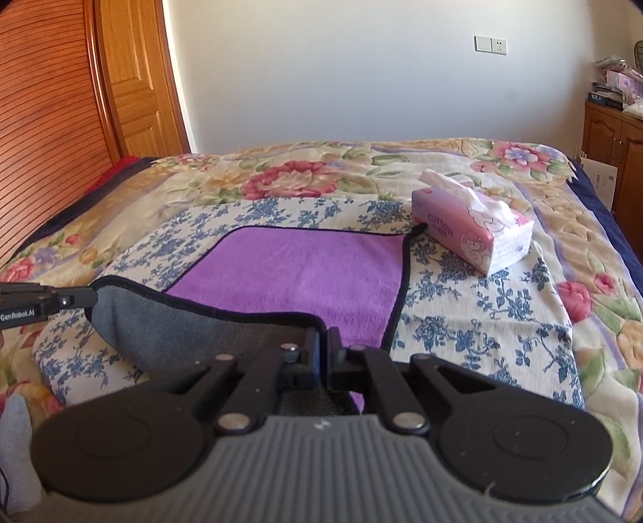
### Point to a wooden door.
[133, 77]

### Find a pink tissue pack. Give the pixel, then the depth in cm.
[474, 229], 30.3 centimetres

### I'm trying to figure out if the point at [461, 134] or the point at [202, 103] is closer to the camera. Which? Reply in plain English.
Should be the point at [461, 134].

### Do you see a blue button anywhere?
no

